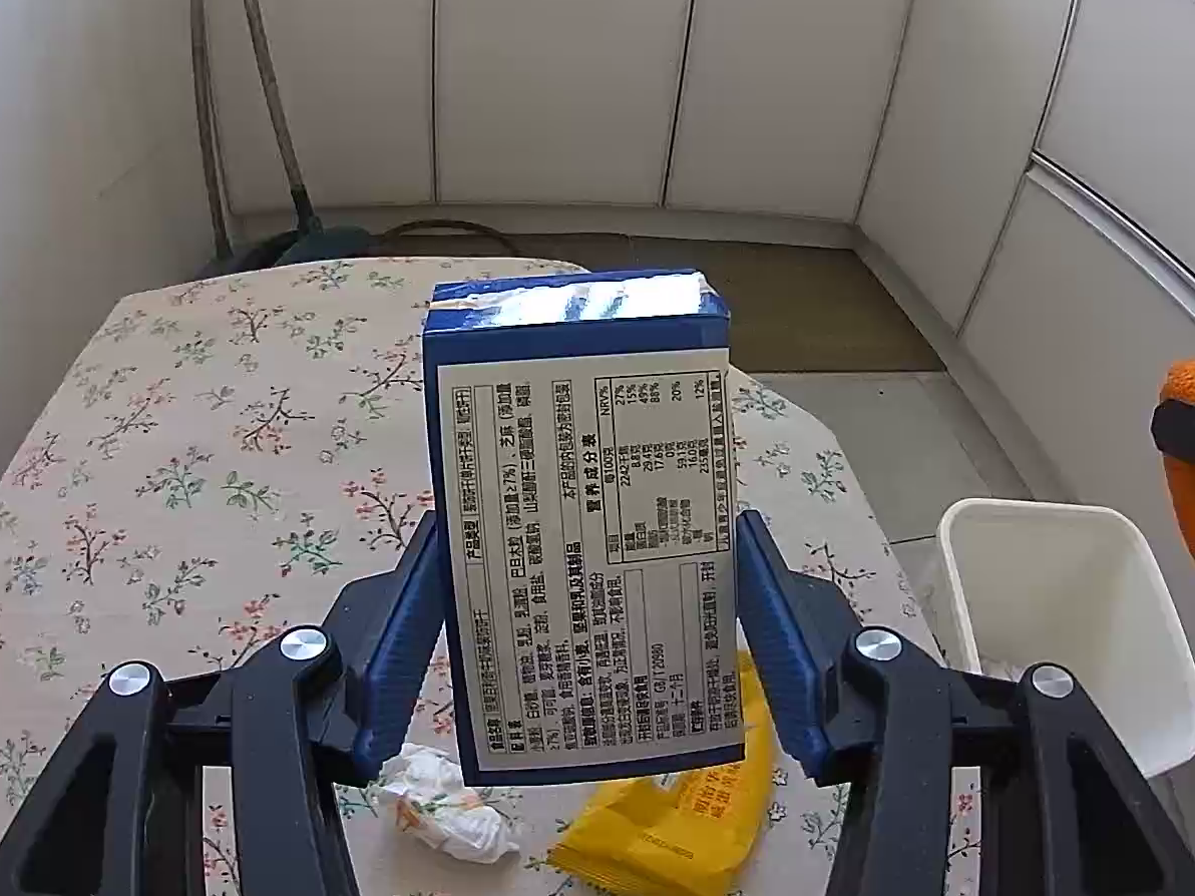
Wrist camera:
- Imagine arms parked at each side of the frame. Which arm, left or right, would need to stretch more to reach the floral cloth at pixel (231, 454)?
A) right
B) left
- A
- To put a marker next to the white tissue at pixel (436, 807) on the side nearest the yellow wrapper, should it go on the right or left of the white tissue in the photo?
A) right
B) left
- A
